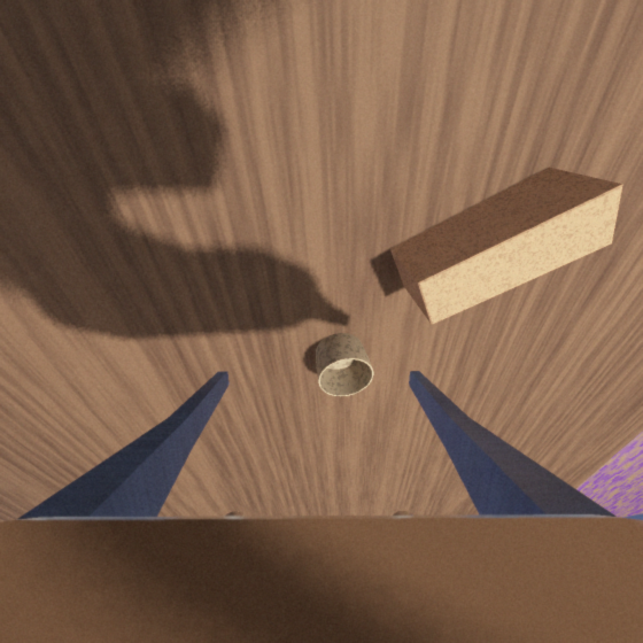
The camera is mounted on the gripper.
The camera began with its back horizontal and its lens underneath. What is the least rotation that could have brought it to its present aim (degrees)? 38°
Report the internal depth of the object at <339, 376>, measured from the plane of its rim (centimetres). 2.9 cm
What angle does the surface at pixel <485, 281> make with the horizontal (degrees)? 0°
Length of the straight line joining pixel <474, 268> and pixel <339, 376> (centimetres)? 14.4 cm
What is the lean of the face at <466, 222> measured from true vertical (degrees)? 0°
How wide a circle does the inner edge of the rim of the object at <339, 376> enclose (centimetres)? 4.3 cm
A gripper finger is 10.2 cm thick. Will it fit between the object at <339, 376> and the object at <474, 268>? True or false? false
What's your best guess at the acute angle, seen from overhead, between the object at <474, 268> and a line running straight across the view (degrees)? 27°
